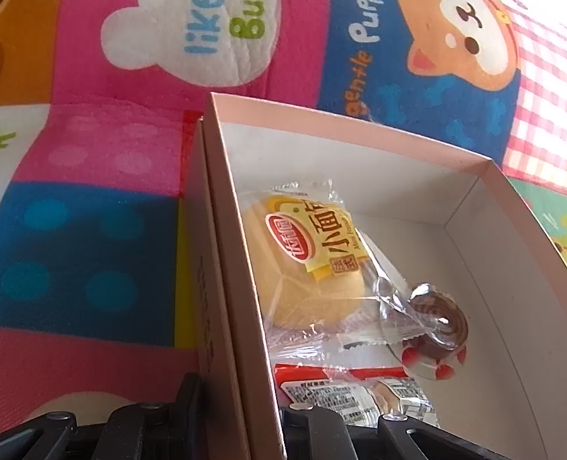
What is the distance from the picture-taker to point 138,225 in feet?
0.694

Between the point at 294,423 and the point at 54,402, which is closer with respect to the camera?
the point at 294,423

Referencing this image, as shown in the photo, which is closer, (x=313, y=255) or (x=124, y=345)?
(x=124, y=345)

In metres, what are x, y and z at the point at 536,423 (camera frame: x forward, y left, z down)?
(0.196, -0.150, 0.103)

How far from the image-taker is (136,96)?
0.948 feet

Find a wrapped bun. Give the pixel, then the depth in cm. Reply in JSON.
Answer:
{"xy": [307, 262], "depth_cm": 18.4}

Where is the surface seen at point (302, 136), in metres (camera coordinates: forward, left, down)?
(0.226, -0.011, -0.050)

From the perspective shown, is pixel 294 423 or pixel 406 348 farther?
pixel 406 348

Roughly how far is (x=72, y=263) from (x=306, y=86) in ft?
0.709

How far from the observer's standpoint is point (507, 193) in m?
0.253

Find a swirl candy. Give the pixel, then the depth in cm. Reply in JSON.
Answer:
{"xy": [439, 324], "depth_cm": 22.2}

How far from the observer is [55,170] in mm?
225

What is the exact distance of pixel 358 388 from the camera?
6.57 inches

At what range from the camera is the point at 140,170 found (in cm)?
24.3

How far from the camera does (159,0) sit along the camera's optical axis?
27.1 centimetres

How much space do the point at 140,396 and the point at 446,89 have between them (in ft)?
1.093

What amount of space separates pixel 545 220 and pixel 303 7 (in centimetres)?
30.2

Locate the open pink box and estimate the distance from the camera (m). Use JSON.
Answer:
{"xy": [342, 122], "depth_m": 0.226}

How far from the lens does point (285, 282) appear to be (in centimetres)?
17.7

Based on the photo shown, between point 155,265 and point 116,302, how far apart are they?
29 millimetres

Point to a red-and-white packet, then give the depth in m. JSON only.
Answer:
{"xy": [346, 394], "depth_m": 0.162}
